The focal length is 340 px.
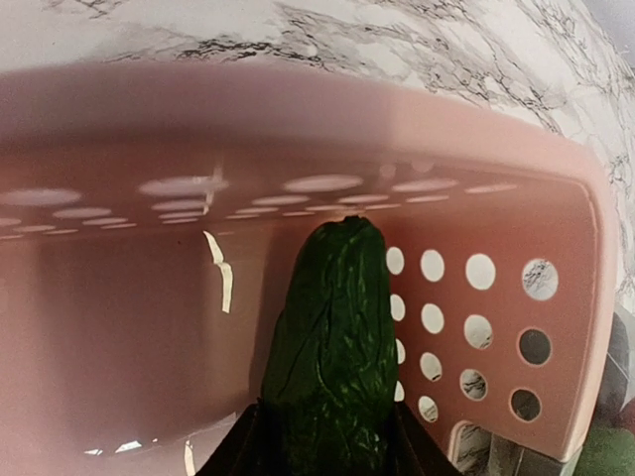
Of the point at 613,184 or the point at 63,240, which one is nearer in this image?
the point at 63,240

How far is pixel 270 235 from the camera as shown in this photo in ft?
0.336

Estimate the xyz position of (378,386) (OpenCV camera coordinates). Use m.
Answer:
(0.013, 0.033, 0.073)

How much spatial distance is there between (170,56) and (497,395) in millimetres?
133

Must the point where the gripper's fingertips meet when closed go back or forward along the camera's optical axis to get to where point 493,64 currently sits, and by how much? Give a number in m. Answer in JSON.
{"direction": "forward", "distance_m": 0.059}

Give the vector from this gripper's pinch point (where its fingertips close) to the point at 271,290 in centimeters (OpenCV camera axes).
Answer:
(-1.7, -3.9, 1.0)

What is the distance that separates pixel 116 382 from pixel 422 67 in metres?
0.167

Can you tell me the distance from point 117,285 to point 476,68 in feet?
0.603

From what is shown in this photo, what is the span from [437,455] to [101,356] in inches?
3.71

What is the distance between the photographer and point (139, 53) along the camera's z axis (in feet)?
0.273

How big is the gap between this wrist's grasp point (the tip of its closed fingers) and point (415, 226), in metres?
0.063

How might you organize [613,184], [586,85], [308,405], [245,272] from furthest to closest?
[613,184] → [586,85] → [245,272] → [308,405]

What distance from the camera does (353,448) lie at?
0.224 ft

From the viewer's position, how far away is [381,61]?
0.121 metres

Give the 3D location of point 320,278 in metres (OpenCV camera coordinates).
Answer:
(-0.001, 0.007, 0.075)

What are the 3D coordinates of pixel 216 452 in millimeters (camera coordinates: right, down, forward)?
(-25, 48, 65)

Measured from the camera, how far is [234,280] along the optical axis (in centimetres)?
9.8

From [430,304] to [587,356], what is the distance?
4.8cm

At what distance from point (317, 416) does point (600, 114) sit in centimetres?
35.5

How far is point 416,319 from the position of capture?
96 mm

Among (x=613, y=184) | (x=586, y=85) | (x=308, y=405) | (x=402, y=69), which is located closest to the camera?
(x=308, y=405)

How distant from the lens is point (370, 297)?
74mm

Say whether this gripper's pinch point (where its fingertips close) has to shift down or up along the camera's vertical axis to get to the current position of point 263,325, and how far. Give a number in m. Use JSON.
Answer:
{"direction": "up", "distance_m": 0.027}

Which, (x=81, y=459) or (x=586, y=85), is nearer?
(x=81, y=459)

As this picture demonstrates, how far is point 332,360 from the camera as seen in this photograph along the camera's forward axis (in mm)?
72

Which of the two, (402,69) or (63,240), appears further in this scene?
(402,69)

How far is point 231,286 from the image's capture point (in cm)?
9.8
